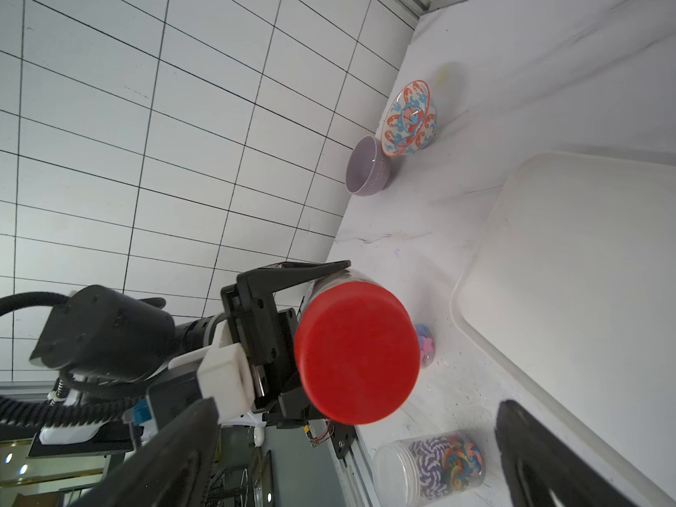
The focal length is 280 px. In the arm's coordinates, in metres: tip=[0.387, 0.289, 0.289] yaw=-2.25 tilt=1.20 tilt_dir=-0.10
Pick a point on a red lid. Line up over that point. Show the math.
Red lid: at (356, 349)
Going straight down, the gripper lands at: (618, 405)
Offset right in the picture ≈ -0.033 m
Offset up in the picture ≈ 0.025 m
Picture right, in the arm's axes = (cos(yaw), sin(yaw)) = (cos(-2.25), sin(-2.25)) = (-0.628, -0.778)
Picture up, in the arm's axes = (-sin(yaw), cos(yaw)) = (0.778, -0.628)
Move = offset right × picture right + offset up × picture up = -0.033 × (-0.628, -0.778) + 0.025 × (0.778, -0.628) = (0.040, 0.010) m
Target = tip + move = (0.387, 0.289) + (0.040, 0.010) = (0.427, 0.299) m
Distance to move = √(0.040² + 0.010²) = 0.041 m
Lined up before the move (within 0.02 m)? 0.041 ≥ 0.02, so no
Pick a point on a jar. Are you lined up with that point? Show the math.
Jar: at (424, 469)
Going straight down, the gripper lands at: (618, 405)
Offset right in the picture ≈ -0.147 m
Offset up in the picture ≈ -0.056 m
Picture right, in the arm's axes = (cos(yaw), sin(yaw)) = (cos(-2.25), sin(-2.25)) = (-0.628, -0.778)
Picture up, in the arm's axes = (-sin(yaw), cos(yaw)) = (0.778, -0.628)
Move = offset right × picture right + offset up × picture up = -0.147 × (-0.628, -0.778) + (-0.056) × (0.778, -0.628) = (0.049, 0.150) m
Target = tip + move = (0.387, 0.289) + (0.049, 0.150) = (0.436, 0.439) m
Distance to move = √(0.049² + 0.150²) = 0.158 m
Lined up (within 0.02 m)? 0.158 ≥ 0.02, so no
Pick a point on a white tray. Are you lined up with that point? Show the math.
White tray: at (613, 294)
Going straight down, the gripper lands at: (618, 405)
Offset right in the picture ≈ 0.022 m
Offset up in the picture ≈ 0.082 m
Picture right, in the arm's axes = (cos(yaw), sin(yaw)) = (cos(-2.25), sin(-2.25)) = (-0.628, -0.778)
Picture up, in the arm's axes = (-sin(yaw), cos(yaw)) = (0.778, -0.628)
Move = offset right × picture right + offset up × picture up = 0.022 × (-0.628, -0.778) + 0.082 × (0.778, -0.628) = (0.050, -0.069) m
Target = tip + move = (0.387, 0.289) + (0.050, -0.069) = (0.437, 0.220) m
Distance to move = √(0.050² + (-0.069)²) = 0.085 m
Lined up (within 0.02 m)? 0.085 ≥ 0.02, so no
